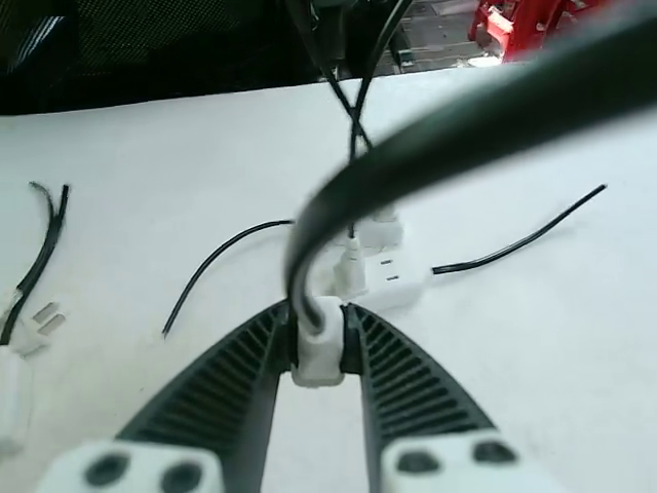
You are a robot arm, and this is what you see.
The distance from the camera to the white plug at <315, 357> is 0.124 meters.
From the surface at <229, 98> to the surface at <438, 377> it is 0.360 meters.
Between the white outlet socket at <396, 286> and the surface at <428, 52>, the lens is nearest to the white outlet socket at <396, 286>.
